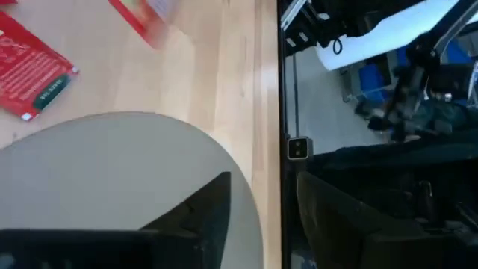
What's the remaining forward stroke to the loose red sachet near column 33, row 71? Use a full sentence. The fingertips would come level with the loose red sachet near column 33, row 71 after a forward move of 11 cm.
Is the loose red sachet near column 33, row 71 on the gripper's right or left side? Use a full sentence. Relative to the end effector, the loose red sachet near column 33, row 71 falls on the left.
in gripper frame, up/down to the loose red sachet near column 33, row 71? Use a full sentence. Looking through the wrist camera, the vertical separation between the gripper's forward line and the loose red sachet near column 33, row 71 is 4 cm up.
